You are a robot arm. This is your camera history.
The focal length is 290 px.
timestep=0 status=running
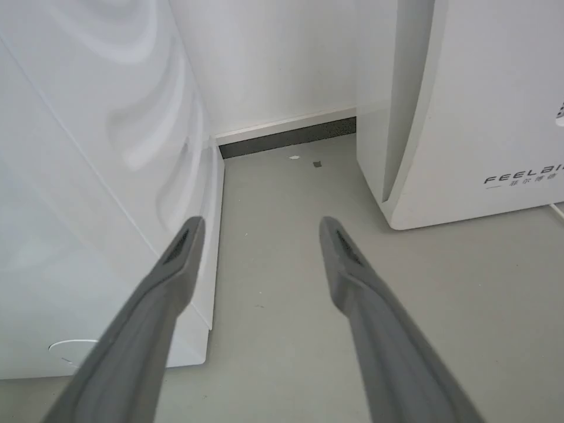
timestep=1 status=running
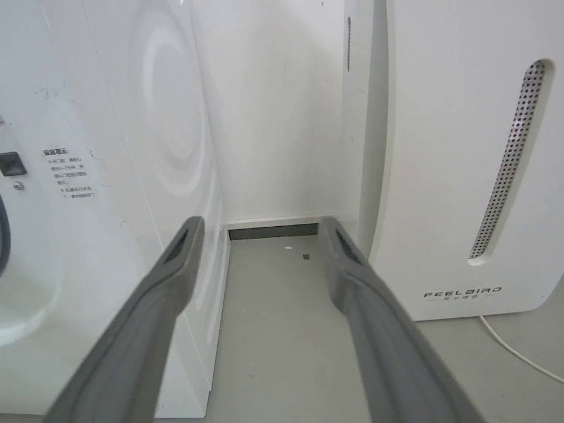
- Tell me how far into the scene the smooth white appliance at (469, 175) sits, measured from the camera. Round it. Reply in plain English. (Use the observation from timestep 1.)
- Maybe 43 centimeters.
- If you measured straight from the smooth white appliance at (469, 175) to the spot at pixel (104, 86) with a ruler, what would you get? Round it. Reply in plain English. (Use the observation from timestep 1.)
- That's roughly 46 centimeters.
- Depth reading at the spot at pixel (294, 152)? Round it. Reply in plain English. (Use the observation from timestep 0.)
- About 72 centimeters.
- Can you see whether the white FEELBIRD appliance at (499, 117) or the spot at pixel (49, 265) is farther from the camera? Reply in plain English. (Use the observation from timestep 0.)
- The white FEELBIRD appliance at (499, 117) is more distant.
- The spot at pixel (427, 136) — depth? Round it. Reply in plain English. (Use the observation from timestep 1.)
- 39 centimeters, roughly.
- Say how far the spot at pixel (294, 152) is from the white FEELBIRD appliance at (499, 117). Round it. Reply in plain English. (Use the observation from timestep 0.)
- About 44 centimeters, straight-line.
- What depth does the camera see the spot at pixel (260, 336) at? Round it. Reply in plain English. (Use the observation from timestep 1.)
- It's roughly 63 centimeters from the lens.
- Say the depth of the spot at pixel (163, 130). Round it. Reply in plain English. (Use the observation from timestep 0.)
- Roughly 37 centimeters.
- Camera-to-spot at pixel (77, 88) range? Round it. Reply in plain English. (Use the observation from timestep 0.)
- Looks like 21 centimeters.
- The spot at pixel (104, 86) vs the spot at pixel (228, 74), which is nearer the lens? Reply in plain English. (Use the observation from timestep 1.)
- The spot at pixel (104, 86), by the look of it.
